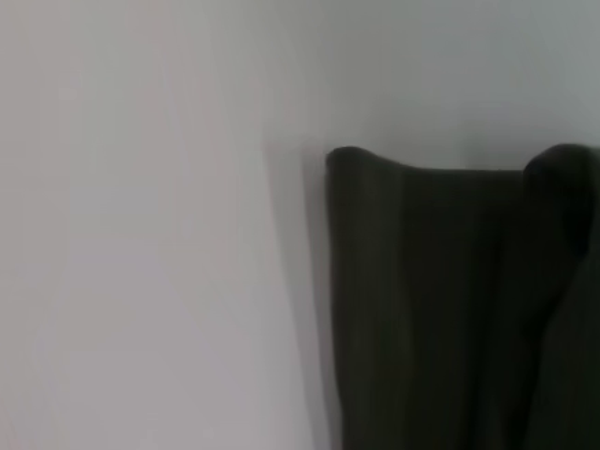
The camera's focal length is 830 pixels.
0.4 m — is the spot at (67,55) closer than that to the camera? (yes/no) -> yes
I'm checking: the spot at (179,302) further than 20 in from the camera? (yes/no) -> no
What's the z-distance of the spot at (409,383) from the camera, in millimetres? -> Measured from the camera, the spot at (409,383) is 206 mm away.
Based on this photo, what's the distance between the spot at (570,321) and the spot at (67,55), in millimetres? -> Between the spot at (570,321) and the spot at (67,55), the distance is 134 mm.
